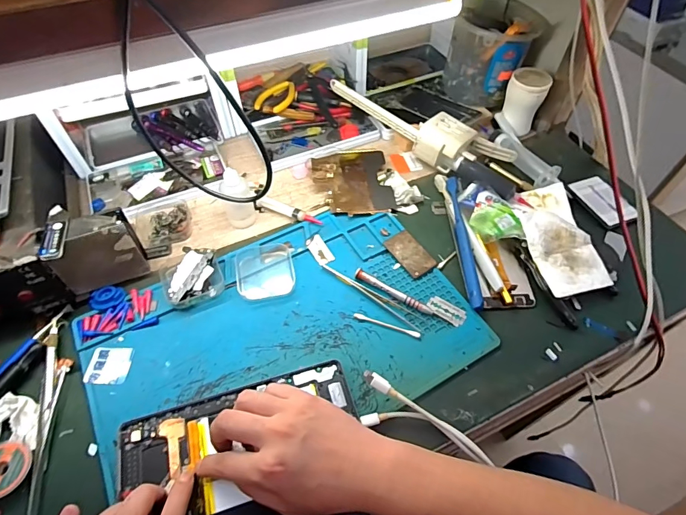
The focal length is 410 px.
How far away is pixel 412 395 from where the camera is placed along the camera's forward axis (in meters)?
0.391

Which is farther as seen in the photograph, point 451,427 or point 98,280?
point 98,280

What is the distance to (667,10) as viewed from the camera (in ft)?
3.232

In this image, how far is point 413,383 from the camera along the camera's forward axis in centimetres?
39.8

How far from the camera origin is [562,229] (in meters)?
0.469

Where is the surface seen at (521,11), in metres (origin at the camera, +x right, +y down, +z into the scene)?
(0.261, -0.360, 0.601)

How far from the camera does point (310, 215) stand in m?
0.522

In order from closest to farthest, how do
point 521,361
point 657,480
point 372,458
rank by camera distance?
point 372,458 < point 521,361 < point 657,480

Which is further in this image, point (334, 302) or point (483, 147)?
point (483, 147)

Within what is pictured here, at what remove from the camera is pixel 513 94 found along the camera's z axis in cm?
58.9

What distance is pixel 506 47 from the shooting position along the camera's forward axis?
1.853 feet

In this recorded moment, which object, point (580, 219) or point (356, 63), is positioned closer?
point (580, 219)

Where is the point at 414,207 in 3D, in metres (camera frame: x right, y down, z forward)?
(0.093, -0.066, 0.537)

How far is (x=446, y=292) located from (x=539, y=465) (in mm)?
385

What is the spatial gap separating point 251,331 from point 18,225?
25.1 cm

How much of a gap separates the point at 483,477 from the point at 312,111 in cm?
52.5

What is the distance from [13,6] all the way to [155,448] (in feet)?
1.134

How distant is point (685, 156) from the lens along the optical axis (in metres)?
1.004

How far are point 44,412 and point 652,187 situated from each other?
131.3 cm

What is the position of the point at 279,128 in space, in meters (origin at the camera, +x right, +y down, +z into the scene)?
(-0.098, -0.199, 0.633)

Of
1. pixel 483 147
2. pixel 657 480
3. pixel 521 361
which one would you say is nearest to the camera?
pixel 521 361

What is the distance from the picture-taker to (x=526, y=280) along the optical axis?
46.3cm

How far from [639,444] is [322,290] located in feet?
4.377
